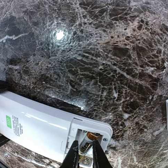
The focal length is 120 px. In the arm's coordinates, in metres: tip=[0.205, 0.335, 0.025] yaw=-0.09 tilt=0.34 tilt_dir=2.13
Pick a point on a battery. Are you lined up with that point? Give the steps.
Battery: pixel (85, 145)
Where the gripper would land: (89, 136)
Error right in the picture ≈ 0.002 m
Error up in the picture ≈ 0.008 m, ignoring height (the point only appears below the landing spot because of the viewpoint)
Picture right, in the arm's axes = (cos(yaw), sin(yaw)) = (cos(-0.09), sin(-0.09)) = (0.996, -0.090)
Picture up, in the arm's axes = (-sin(yaw), cos(yaw)) = (0.090, 0.996)
Move = error right × picture right + error up × picture up = 0.002 × (0.996, -0.090) + 0.008 × (0.090, 0.996) = (0.003, 0.008) m
Goal = tip + move = (0.205, 0.335) + (0.003, 0.008) = (0.208, 0.343) m
Distance to move = √(0.003² + 0.008²) = 0.009 m
Lined up (within 0.02 m)? 0.009 < 0.02, so yes
